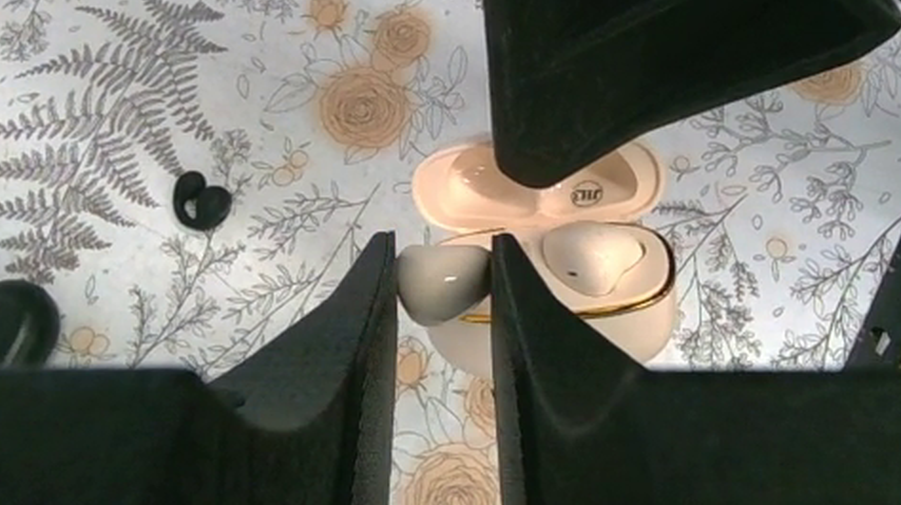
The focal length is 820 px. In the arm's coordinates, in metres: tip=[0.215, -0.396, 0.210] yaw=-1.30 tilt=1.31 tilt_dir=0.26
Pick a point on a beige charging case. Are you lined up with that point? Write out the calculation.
Beige charging case: at (472, 200)
Going straight down, the gripper lands at: (450, 244)
Gap right in the image ~ 0.006 m
Gap up in the image ~ 0.016 m
Image right, in the arm's axes = (cos(yaw), sin(yaw)) = (cos(-1.30), sin(-1.30)) = (0.267, -0.964)
Image up, in the arm's axes = (-sin(yaw), cos(yaw)) = (0.964, 0.267)
Move = gap right * image right + gap up * image up = 0.006 * (0.267, -0.964) + 0.016 * (0.964, 0.267) = (0.017, -0.002) m
Target = tip + move = (0.215, -0.396) + (0.017, -0.002) = (0.232, -0.398) m
Length of the move = sqrt(0.017**2 + (-0.002)**2) = 0.017 m
Lined up (within 0.02 m)? 0.017 < 0.02, so yes
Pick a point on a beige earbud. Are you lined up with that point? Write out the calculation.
Beige earbud: at (595, 251)
Going straight down, the gripper lands at: (450, 244)
Gap right in the image ~ 0.028 m
Gap up in the image ~ 0.000 m
Image right, in the arm's axes = (cos(yaw), sin(yaw)) = (cos(-1.30), sin(-1.30)) = (0.267, -0.964)
Image up, in the arm's axes = (-sin(yaw), cos(yaw)) = (0.964, 0.267)
Move = gap right * image right + gap up * image up = 0.028 * (0.267, -0.964) + 0.000 * (0.964, 0.267) = (0.007, -0.027) m
Target = tip + move = (0.215, -0.396) + (0.007, -0.027) = (0.222, -0.423) m
Length of the move = sqrt(0.007**2 + (-0.027)**2) = 0.028 m
Lined up (within 0.02 m)? 0.028 >= 0.02, so no
